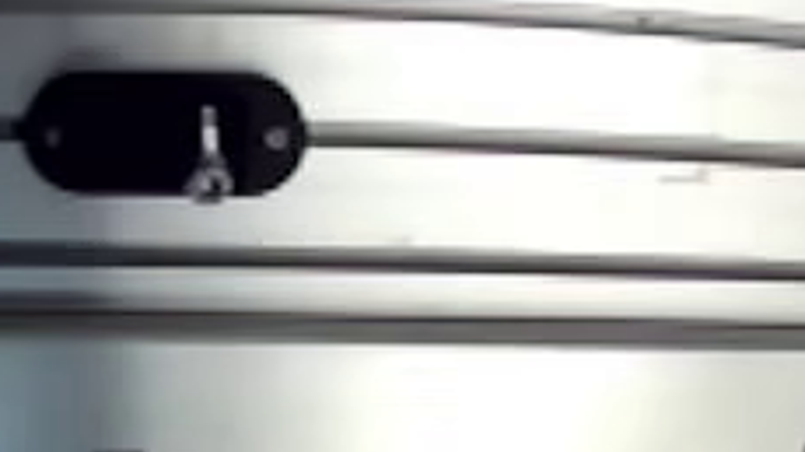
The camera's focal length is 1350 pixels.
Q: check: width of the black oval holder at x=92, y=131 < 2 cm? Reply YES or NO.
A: NO
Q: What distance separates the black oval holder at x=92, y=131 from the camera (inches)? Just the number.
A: 19.3
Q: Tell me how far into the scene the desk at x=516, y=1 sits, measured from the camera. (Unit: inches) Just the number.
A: 19.3
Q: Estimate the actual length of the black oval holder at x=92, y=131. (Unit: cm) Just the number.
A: 10.9
